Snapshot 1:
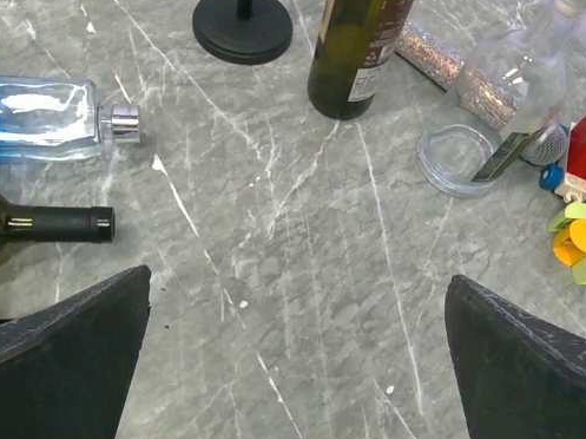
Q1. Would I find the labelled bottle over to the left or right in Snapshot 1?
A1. Right

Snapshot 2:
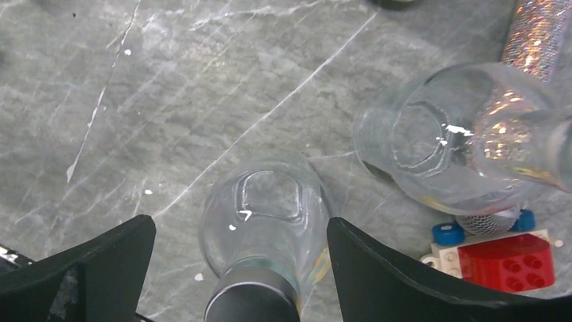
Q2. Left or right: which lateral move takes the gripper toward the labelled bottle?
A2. Right

